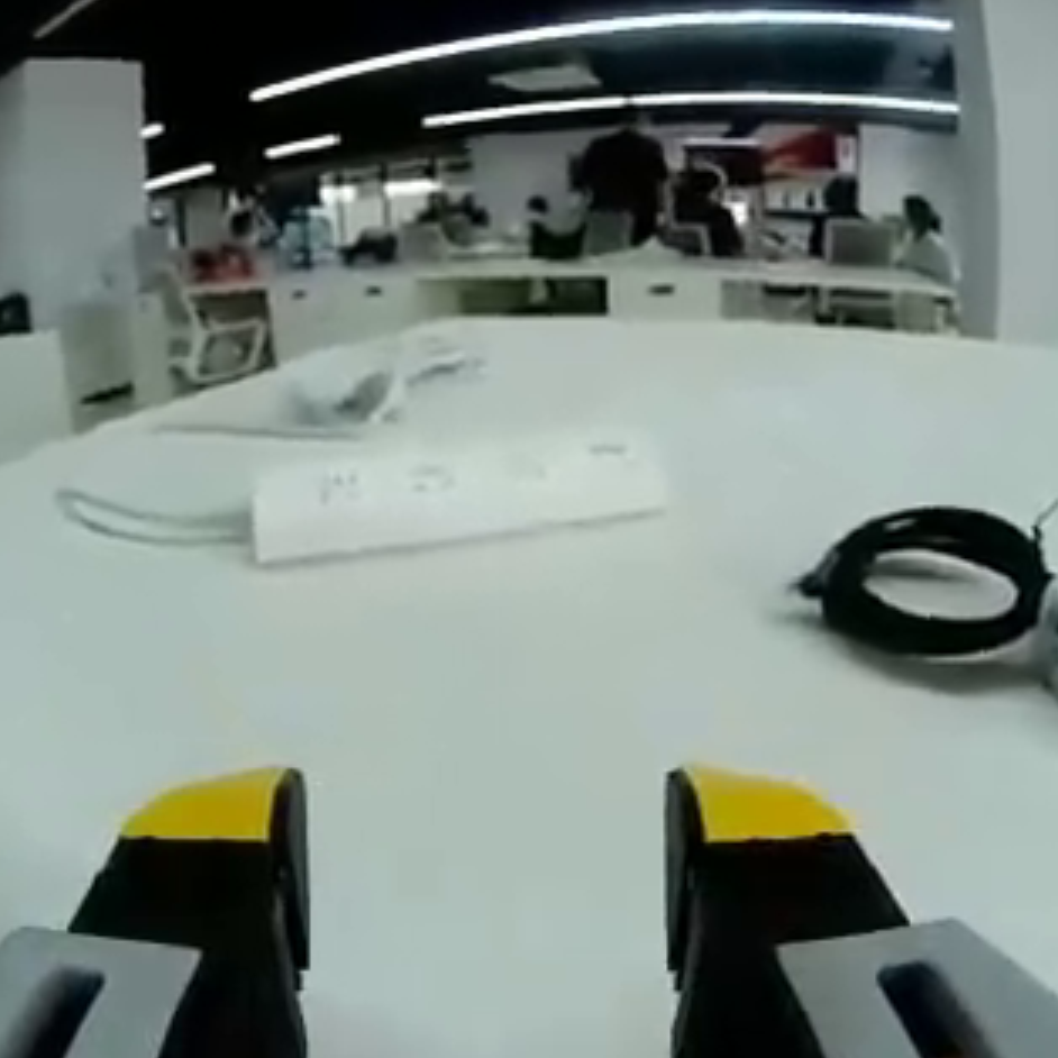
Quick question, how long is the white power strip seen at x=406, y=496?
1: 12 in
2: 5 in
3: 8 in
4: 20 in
3: 8 in
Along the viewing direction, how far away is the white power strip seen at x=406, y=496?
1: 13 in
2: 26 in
1: 13 in
